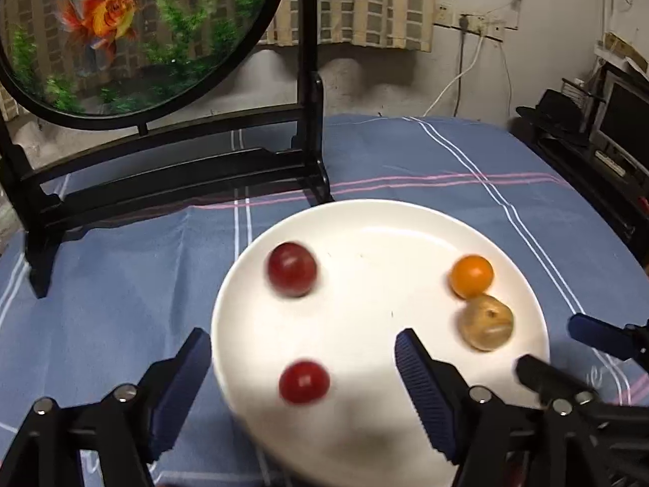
Q1. Which of the round white ceramic plate and the small round red fruit is at the front, depth-wise?
A1. the small round red fruit

Q2. what depth is the blue striped tablecloth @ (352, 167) at
I need it in centimetres.
A2. about 37.7 centimeters

Q3. Tell me the distance from the camera to the fruits. I need it in centimetres.
A3. about 22.2 centimeters

Q4. Looking at the picture, what's the actual width of the small round red fruit, in centimetres?
A4. about 3.1 centimeters

